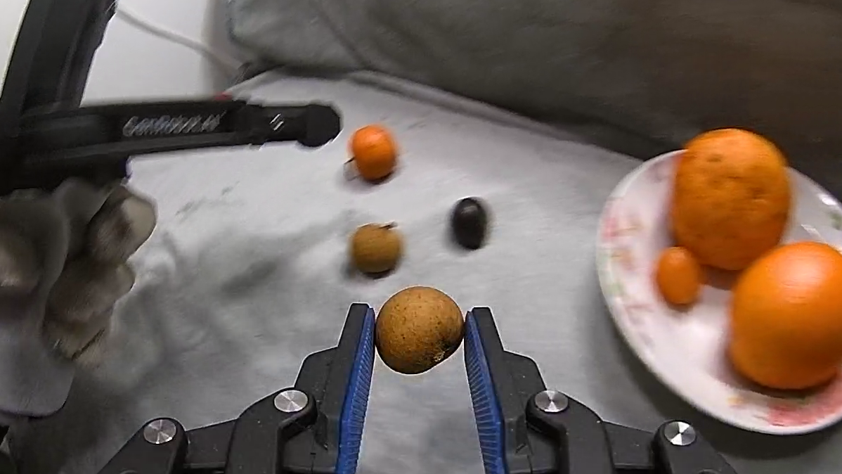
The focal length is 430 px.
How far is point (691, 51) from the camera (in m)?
0.204
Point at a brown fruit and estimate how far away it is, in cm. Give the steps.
Position in the image: (417, 322)
Edges: (394, 295), (439, 362)
Size in the image = √((439 - 394)² + (362 - 295)²) = 81 px
Actual size ≈ 2.3 cm
Depth = focal length · actual size / size in the image = 430 · 2.3 / 81 = 12.2 cm
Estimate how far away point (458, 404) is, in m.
0.176
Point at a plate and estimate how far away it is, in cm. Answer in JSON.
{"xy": [679, 347], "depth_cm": 16.0}
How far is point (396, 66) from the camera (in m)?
0.391
